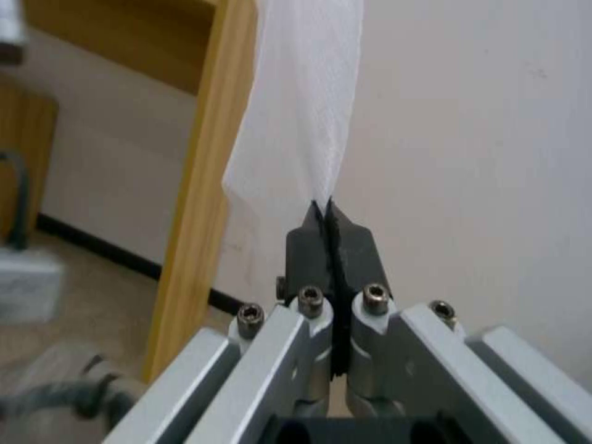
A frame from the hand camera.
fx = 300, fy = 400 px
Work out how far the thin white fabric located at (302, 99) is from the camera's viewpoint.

14.0 centimeters

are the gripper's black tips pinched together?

yes, they're pinched together

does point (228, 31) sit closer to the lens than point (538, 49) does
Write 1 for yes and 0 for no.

1

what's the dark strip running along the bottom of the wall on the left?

It looks like a baseboard where the wall meets the floor.

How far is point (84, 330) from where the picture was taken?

80.7 centimeters

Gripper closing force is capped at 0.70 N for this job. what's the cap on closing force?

0.70 N

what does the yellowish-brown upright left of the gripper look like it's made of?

wood, or a wood-look board

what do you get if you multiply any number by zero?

You always get zero.

